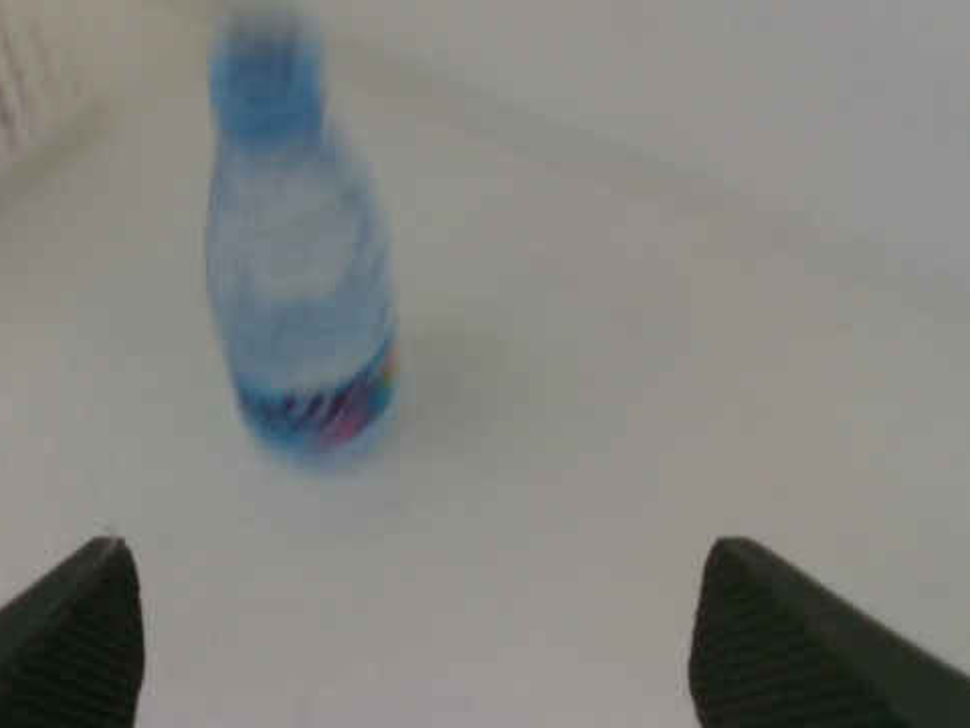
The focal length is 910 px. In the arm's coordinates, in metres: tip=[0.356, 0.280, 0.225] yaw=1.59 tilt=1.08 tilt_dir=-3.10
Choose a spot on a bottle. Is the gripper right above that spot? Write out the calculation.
Bottle: at (312, 377)
Spot straight below the gripper: below the picture
Offset right in the picture: about -0.033 m
Offset up in the picture: about 0.159 m
Picture right, in the arm's axes = (cos(yaw), sin(yaw)) = (cos(1.59), sin(1.59)) = (-0.019, 1.000)
Picture up, in the arm's axes = (-sin(yaw), cos(yaw)) = (-1.000, -0.019)
Move = offset right * picture right + offset up * picture up = -0.033 * (-0.019, 1.000) + 0.159 * (-1.000, -0.019) = (-0.158, -0.036) m
New position = tip + move = (0.356, 0.280) + (-0.158, -0.036) = (0.198, 0.244) m
Length of the move = sqrt((-0.158)^2 + (-0.036)^2) = 0.162 m
Lined up (within 0.02 m)? 0.162 >= 0.02, so no
